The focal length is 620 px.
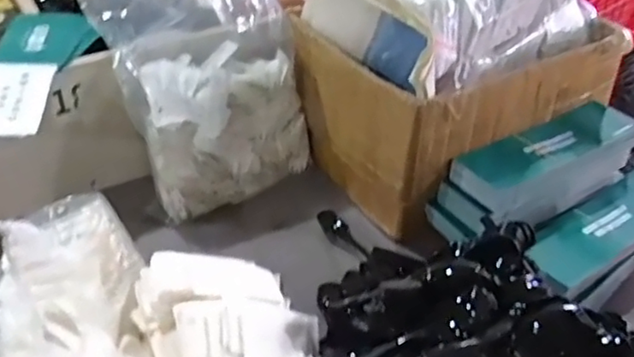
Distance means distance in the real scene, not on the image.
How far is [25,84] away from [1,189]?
165mm

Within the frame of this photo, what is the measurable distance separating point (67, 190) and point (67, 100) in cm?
13.1

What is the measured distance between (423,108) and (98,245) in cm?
37.1

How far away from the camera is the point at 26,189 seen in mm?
815

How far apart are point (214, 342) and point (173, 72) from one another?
38.6 cm

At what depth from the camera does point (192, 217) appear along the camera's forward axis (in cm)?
82.8

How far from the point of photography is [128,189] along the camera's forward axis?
0.823m

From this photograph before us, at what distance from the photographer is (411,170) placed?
0.738m

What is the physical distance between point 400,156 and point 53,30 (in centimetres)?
48.7

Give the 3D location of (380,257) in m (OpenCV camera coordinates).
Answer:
(0.075, 0.092, 0.732)

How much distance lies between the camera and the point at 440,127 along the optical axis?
2.354ft

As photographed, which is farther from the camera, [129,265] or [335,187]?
[335,187]

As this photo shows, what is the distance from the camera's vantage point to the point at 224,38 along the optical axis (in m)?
0.829

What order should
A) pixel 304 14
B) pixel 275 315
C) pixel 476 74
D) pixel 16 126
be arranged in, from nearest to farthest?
pixel 275 315, pixel 16 126, pixel 476 74, pixel 304 14

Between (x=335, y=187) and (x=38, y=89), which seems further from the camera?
(x=335, y=187)

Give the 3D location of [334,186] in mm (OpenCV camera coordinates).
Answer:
(26, 10, 897)

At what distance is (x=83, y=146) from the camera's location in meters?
0.831

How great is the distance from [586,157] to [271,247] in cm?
42.3

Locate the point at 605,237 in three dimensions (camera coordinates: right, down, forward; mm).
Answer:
(350, 70, 745)

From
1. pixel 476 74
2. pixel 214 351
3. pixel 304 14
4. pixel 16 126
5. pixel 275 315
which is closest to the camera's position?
pixel 214 351

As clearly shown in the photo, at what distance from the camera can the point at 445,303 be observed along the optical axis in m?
0.558

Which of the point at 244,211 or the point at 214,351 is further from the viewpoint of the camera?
the point at 244,211

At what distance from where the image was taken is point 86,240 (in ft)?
1.953
